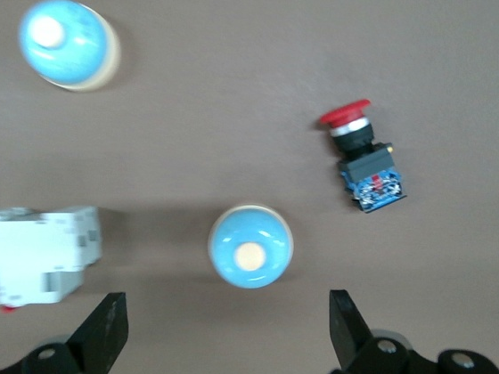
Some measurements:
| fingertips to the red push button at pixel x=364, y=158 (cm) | 13.9 |
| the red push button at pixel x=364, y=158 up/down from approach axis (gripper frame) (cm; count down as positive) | -6.0 |
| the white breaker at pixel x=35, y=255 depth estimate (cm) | 24.4 |
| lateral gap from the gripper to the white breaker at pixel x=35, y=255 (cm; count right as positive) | -14.2 |
